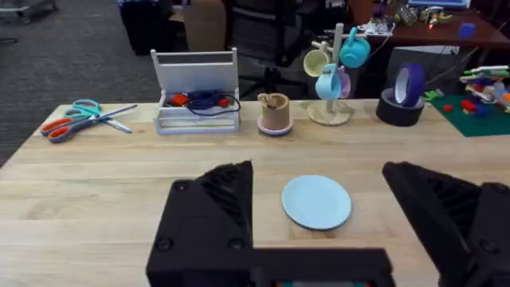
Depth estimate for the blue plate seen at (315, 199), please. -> 0.50 m.
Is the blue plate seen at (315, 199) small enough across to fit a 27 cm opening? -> Yes.
